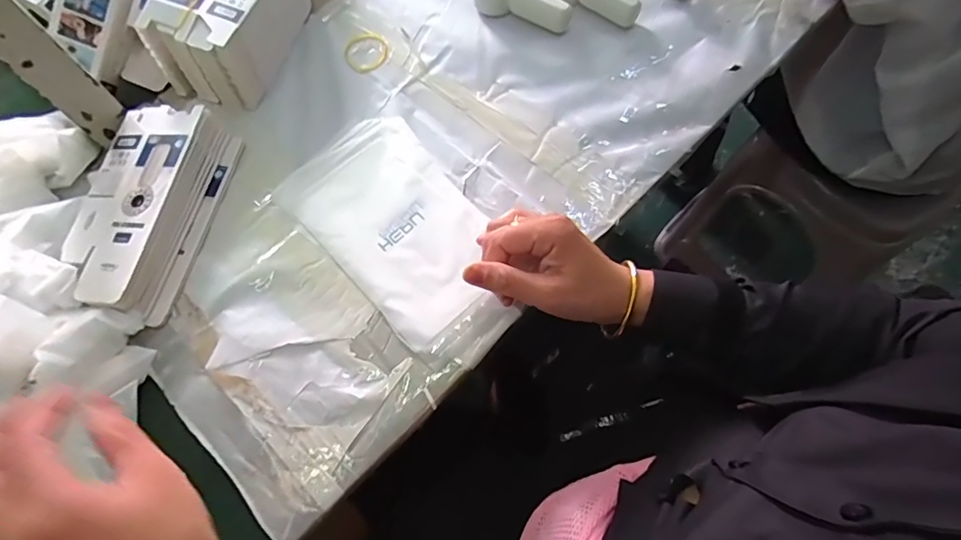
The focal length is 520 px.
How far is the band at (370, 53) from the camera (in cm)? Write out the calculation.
Opposite edges: (344, 53), (390, 53)
Real size ≈ 4.9 cm
Size in the image = 390 − 344 = 46 px
Depth = focal length × real size / size in the image = 520 × 4.9 / 46 = 55.4 cm
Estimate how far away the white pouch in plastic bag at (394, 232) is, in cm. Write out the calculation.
Opposite edges: (339, 139), (483, 305)
Real size ≈ 20.0 cm
Size in the image = √((483 − 339)² + (305 − 139)²) = 220 px
Depth = focal length × real size / size in the image = 520 × 20.0 / 220 = 47.3 cm
